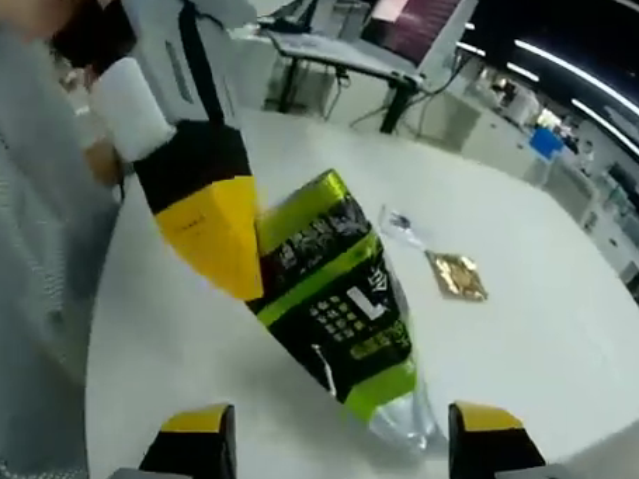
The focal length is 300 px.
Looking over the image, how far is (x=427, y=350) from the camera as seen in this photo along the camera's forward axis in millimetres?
199

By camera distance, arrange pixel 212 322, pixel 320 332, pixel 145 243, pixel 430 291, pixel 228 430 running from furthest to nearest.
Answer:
pixel 430 291 → pixel 145 243 → pixel 212 322 → pixel 320 332 → pixel 228 430

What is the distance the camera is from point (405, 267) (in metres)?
0.265

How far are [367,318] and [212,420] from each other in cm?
7.0

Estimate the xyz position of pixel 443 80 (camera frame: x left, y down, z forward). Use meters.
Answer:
(-1.357, -1.877, 2.874)

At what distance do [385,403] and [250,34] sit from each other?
1.893 metres

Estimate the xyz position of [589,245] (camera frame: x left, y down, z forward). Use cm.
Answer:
(-80.3, -1.6, 62.3)

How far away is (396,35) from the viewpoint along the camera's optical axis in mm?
523

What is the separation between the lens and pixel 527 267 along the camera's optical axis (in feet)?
1.152

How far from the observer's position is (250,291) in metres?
0.105

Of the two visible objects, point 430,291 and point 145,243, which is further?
point 430,291

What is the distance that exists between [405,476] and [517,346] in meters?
0.181

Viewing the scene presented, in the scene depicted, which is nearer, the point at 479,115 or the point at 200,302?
the point at 200,302

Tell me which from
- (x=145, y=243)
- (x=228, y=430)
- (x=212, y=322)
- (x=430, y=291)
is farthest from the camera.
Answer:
(x=430, y=291)

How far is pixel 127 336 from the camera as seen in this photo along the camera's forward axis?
146 mm

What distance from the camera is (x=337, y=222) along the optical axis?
103 millimetres

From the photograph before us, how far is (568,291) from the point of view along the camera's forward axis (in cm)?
35.0

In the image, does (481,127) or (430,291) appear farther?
(481,127)

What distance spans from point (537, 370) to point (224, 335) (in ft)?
0.916

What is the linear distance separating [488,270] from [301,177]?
24.2 centimetres

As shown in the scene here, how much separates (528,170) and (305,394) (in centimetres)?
249.5

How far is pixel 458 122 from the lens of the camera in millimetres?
2783

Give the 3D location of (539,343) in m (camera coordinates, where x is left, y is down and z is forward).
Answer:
(-0.236, 0.105, 0.240)
